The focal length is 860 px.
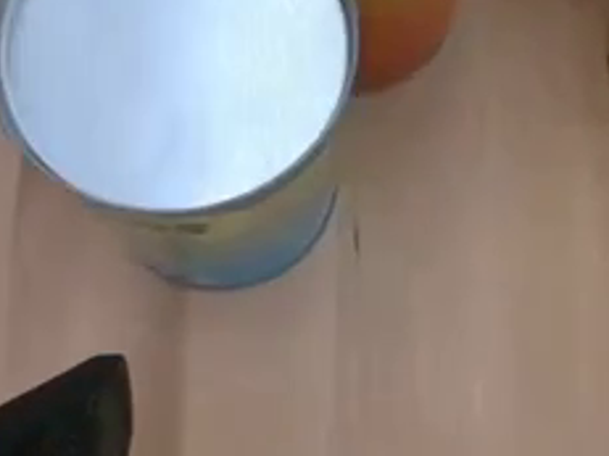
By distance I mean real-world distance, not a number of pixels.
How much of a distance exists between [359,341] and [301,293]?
0.83 inches

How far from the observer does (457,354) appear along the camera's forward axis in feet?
0.789

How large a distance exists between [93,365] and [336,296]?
14.3 centimetres

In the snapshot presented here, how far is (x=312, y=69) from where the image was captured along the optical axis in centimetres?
16.1

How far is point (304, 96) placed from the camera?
160mm

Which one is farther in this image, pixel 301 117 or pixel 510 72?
pixel 510 72

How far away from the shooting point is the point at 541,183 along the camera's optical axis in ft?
0.823

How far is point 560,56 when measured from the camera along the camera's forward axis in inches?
10.20

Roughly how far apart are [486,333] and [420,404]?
2.8 centimetres

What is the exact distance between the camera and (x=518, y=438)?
0.236 m

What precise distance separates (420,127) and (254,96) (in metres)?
0.104

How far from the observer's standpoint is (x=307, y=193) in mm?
180

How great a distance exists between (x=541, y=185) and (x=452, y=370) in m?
0.061

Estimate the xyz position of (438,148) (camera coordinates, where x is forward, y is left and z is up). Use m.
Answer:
(0.253, -0.040, 0.023)

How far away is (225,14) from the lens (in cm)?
16.3

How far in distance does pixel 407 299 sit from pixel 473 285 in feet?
0.064

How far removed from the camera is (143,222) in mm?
161

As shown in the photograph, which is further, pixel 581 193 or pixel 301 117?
pixel 581 193

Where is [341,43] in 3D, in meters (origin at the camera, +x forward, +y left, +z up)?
(0.162, -0.007, 0.035)

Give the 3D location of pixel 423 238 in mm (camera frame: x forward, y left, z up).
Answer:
(247, -35, -3)

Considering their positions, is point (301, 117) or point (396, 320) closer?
point (301, 117)
